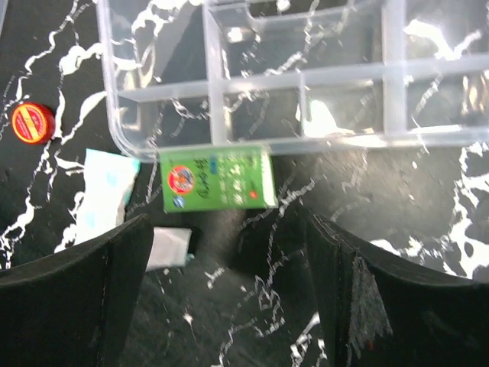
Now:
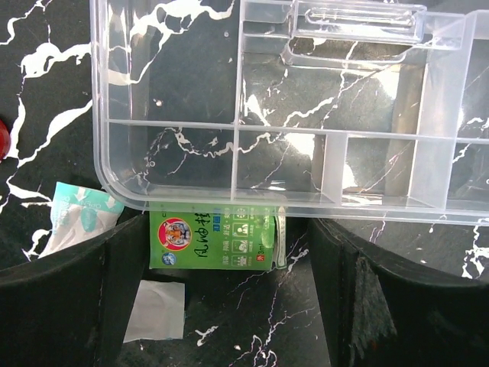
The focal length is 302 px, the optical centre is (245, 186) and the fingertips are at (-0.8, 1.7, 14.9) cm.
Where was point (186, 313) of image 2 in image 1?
[194, 254]
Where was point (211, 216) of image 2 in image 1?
[208, 161]
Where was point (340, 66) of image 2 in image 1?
[302, 23]
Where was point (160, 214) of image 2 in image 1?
[168, 164]
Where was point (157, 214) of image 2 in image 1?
[166, 164]
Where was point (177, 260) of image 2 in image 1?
[185, 202]
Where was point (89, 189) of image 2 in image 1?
[110, 155]
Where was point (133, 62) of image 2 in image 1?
[138, 50]
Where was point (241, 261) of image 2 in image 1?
[237, 198]
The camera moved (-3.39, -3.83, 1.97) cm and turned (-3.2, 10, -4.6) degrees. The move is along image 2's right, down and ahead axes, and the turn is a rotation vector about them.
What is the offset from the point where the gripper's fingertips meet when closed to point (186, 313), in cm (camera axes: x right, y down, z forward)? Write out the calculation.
In image 1: (194, 254)
Lens distortion: small
Corrected for the turn = (194, 254) rotated by (3.2, -10, 4.6) degrees = (134, 233)
Parallax in y = 233 − 313 = -80 px
Pixels from centre = 233 − 186 = 47 px
Depth = (focal length × move down − pixels from centre × move ahead) ÷ parallax = (302 × (-3.83) − 47 × 1.97) ÷ (-80) = (-1156.66 − 92.59) ÷ (-80) = -1249.25 ÷ (-80) = 15.6 cm
Right of the camera = (x − centre x) × depth ÷ focal length = (186 − 245) × 15.6 ÷ 302 = -3.0 cm
Down from the camera = (y − centre y) × depth ÷ focal length = (313 − 186) × 15.6 ÷ 302 = 6.6 cm
Offset = (right, down, depth) − fingertips = (-3.0, 6.6, 15.6) − (-0.8, 1.7, 14.9) = (-2.2, 4.9, 0.7) cm
Between the fingers? no
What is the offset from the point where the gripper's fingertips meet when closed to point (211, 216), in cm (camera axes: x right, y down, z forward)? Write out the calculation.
In image 1: (208, 161)
Lens distortion: small
Corrected for the turn = (208, 161) rotated by (3.2, -10, 4.6) degrees = (155, 137)
Parallax in y = 137 − 216 = -79 px
Pixels from centre = 137 − 186 = -49 px
Depth = (focal length × move down − pixels from centre × move ahead) ÷ parallax = (302 × (-3.83) − (-49) × 1.97) ÷ (-79) = (-1156.66 − (-96.53)) ÷ (-79) = -1060.13 ÷ (-79) = 13.4 cm
Right of the camera = (x − centre x) × depth ÷ focal length = (211 − 245) × 13.4 ÷ 302 = -1.5 cm
Down from the camera = (y − centre y) × depth ÷ focal length = (216 − 186) × 13.4 ÷ 302 = 1.3 cm
Offset = (right, down, depth) − fingertips = (-1.5, 1.3, 13.4) − (-0.8, 1.7, 14.9) = (-0.7, -0.4, -1.5) cm
Between the fingers? maybe
